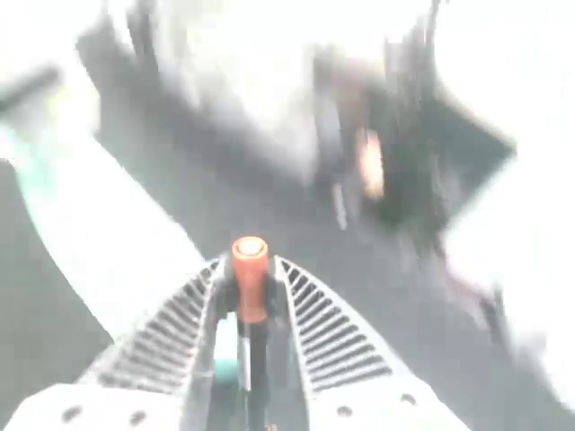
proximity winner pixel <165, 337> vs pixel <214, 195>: pixel <165, 337>
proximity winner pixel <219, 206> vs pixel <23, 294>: pixel <23, 294>
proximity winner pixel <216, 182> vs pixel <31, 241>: pixel <31, 241>
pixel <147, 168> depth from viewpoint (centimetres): 54.3
